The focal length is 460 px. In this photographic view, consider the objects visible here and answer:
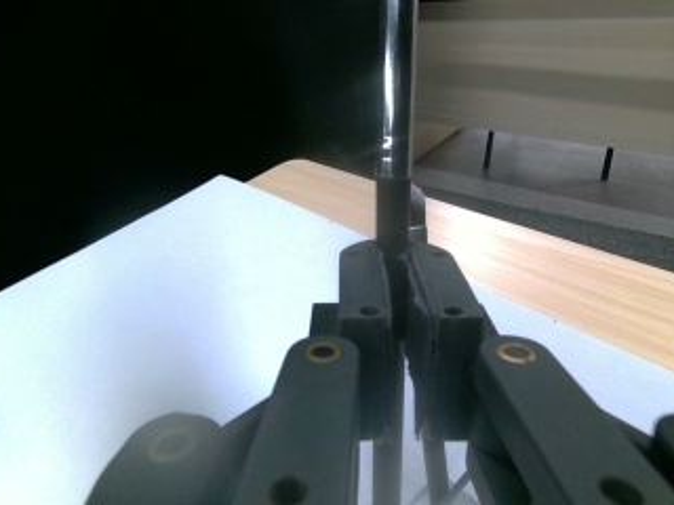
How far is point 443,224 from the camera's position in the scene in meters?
0.397

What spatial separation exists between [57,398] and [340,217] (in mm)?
264

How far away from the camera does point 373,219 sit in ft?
1.397

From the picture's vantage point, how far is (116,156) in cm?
75.5

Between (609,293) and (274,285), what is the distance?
0.232m

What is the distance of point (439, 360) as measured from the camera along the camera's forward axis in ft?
0.255

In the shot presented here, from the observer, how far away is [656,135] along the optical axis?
1128 millimetres

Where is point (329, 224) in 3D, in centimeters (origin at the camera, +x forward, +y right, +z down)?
(39.3, -0.6, -2.4)

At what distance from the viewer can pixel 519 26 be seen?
3.979ft

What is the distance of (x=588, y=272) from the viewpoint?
31.6cm

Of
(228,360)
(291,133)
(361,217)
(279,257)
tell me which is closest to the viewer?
(228,360)

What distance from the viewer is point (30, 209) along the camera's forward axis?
2.271 feet

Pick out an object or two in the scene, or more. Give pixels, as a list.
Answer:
- rod [394, 72]

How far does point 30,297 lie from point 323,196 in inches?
10.99

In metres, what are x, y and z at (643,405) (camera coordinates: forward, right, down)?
(0.211, 0.145, 0.073)

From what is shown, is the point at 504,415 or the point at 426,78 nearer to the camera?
the point at 504,415

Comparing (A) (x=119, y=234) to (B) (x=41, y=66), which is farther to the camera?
(B) (x=41, y=66)

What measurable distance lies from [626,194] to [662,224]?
0.176m
